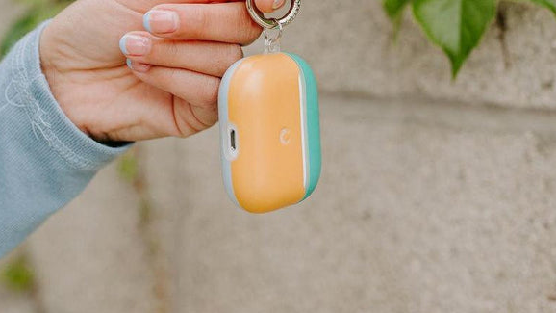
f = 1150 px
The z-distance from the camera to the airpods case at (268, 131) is 462 mm.
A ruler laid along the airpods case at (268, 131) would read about 63 mm.
